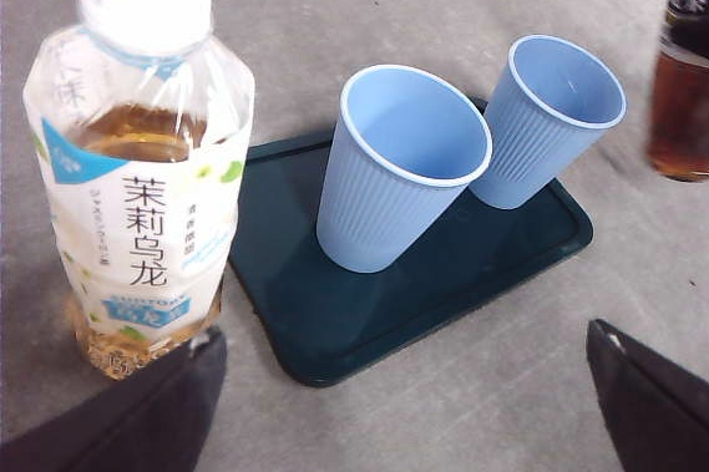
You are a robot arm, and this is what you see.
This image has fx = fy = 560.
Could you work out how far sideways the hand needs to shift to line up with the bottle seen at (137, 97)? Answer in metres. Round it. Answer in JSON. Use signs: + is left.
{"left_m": 0.07}
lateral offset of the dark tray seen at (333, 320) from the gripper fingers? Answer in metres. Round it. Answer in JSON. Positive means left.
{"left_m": 0.04}
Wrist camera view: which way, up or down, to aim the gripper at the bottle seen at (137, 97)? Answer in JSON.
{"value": "up"}
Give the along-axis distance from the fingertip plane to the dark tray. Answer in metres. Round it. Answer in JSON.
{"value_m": 0.18}
